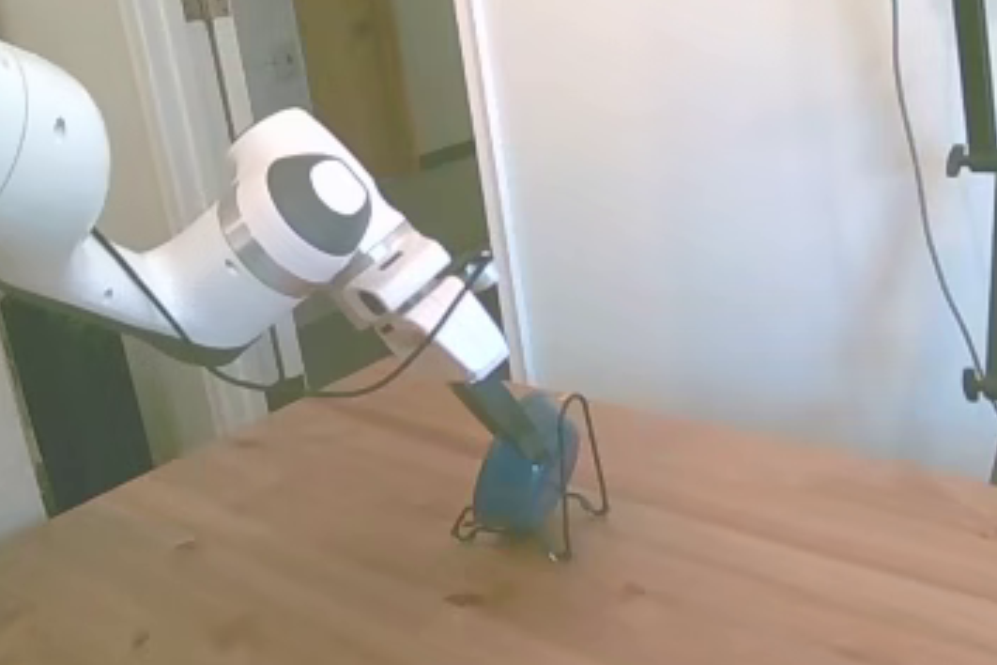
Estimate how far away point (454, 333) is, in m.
0.82
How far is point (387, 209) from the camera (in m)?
0.88
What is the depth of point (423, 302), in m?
0.82
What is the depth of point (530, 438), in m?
0.90
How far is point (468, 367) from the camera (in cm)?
81.8
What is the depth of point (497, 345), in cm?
82.4
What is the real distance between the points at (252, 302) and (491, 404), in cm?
21.1
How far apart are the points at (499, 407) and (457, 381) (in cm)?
5.9
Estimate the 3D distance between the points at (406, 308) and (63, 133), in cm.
30.3
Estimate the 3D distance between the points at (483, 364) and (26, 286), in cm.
31.4
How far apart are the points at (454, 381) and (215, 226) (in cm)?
25.1
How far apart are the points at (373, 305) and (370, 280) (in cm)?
2.0
